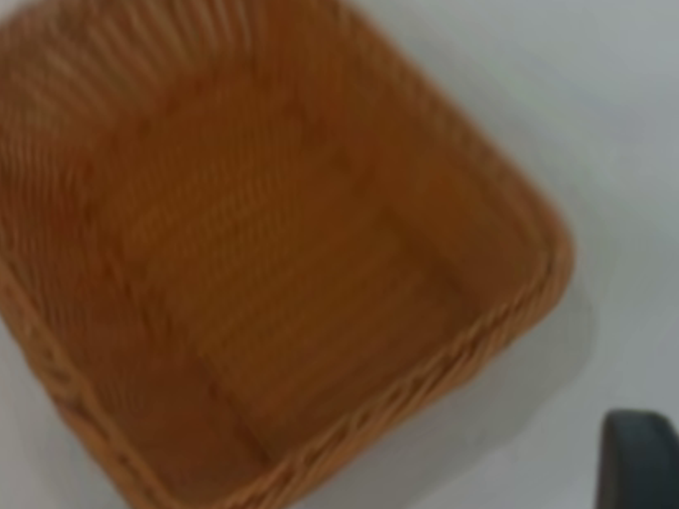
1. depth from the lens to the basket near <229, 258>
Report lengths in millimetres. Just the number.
498
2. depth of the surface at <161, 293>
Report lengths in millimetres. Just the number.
495
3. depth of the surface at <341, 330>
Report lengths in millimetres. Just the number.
468
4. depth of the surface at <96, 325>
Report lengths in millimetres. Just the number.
462
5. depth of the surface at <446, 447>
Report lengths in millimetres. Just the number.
438
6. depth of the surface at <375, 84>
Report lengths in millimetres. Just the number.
441
